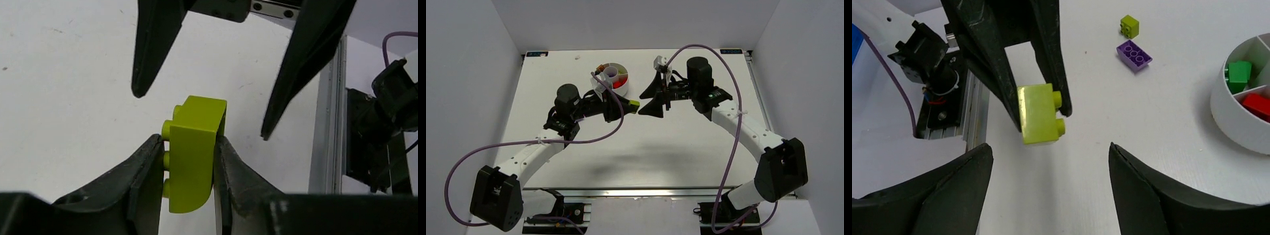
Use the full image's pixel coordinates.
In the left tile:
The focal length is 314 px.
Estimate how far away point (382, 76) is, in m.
0.471
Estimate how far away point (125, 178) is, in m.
0.091
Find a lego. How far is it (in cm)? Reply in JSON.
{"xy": [190, 152], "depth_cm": 13.0}
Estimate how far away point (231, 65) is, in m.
0.582
